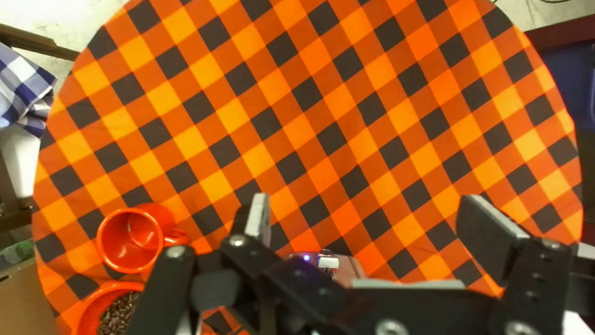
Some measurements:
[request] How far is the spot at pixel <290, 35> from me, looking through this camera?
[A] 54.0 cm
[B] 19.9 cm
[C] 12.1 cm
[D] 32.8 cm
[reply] [A]
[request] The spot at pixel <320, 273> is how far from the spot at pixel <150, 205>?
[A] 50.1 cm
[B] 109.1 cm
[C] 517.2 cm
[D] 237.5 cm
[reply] [A]
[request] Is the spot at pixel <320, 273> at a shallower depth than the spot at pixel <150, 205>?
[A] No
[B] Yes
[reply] [B]
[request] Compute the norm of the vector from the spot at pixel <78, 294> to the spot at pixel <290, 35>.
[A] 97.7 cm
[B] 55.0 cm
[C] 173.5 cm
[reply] [B]
